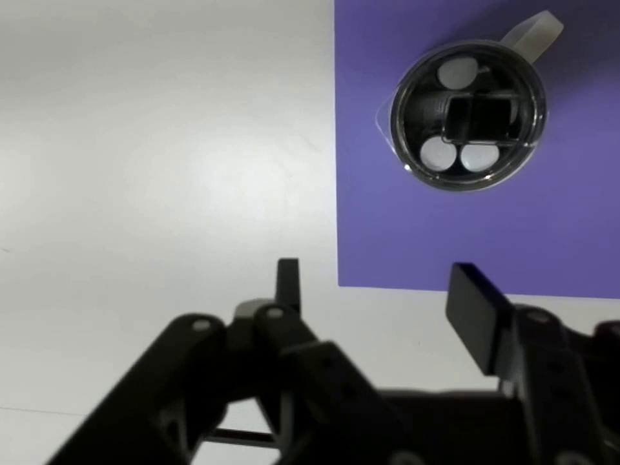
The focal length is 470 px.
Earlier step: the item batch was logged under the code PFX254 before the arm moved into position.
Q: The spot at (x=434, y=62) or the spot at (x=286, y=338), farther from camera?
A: the spot at (x=434, y=62)
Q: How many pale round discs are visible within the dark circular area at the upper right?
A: There are three pale round discs.
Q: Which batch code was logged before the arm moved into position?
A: PFX254
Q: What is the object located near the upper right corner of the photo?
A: A lidded cup with a handle
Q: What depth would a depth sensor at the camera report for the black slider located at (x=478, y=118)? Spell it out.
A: twenty-eight centimetres
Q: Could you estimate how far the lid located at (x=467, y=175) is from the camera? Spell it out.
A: twenty-nine centimetres
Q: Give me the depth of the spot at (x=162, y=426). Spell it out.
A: eight centimetres
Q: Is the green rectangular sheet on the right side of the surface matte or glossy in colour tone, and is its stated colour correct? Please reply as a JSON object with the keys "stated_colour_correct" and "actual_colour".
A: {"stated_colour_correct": false, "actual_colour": "purple"}
